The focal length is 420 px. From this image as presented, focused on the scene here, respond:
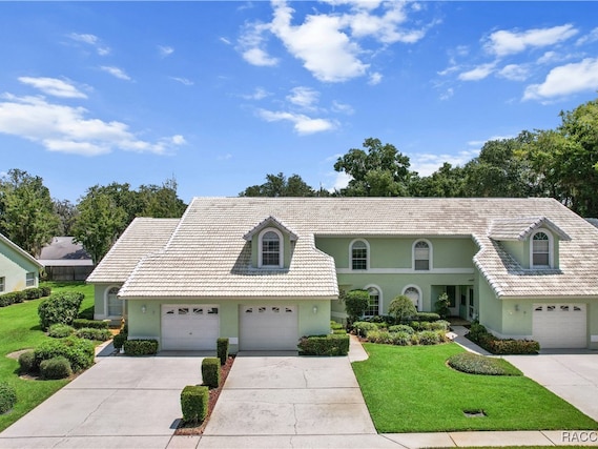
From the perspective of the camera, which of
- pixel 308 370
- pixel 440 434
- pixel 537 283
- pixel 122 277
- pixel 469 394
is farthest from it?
pixel 122 277

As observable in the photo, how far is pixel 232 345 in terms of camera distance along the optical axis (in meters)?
18.5

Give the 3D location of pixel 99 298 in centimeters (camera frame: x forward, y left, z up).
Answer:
(2365, 1117, -412)

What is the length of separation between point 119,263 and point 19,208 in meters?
23.5

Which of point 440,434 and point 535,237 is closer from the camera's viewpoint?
point 440,434

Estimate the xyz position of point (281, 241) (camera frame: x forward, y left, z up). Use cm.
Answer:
(2010, 85, -81)

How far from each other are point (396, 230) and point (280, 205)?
24.0 ft

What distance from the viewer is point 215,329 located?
18.8 metres

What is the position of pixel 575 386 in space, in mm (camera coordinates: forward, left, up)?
(14268, -9429, -5522)

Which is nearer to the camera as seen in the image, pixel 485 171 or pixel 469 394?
pixel 469 394

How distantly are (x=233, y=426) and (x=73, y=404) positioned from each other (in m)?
5.42

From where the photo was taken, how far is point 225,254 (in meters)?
20.8

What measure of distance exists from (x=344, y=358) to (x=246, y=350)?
14.4 ft

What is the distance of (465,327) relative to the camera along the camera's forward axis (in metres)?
22.9

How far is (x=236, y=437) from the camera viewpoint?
10889 mm

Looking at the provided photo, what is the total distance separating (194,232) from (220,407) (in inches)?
457

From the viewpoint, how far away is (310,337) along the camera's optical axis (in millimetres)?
18246

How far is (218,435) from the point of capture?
1101 centimetres

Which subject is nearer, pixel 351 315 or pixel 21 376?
pixel 21 376

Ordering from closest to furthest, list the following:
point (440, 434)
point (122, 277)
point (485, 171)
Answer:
point (440, 434), point (122, 277), point (485, 171)

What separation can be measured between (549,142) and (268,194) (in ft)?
140

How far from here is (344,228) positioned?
2374 cm

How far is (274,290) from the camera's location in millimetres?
18400
